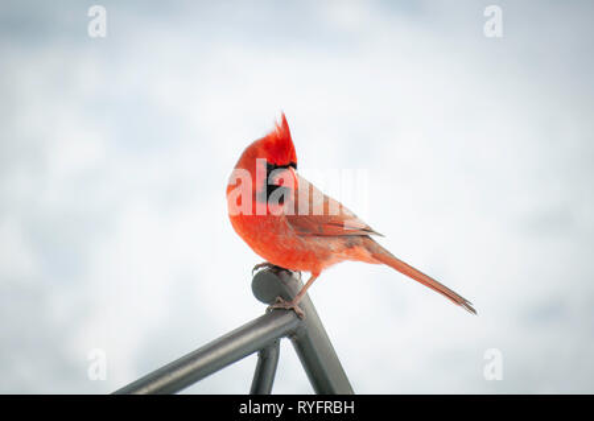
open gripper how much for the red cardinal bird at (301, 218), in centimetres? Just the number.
8.3
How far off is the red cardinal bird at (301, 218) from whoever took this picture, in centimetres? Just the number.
63.1
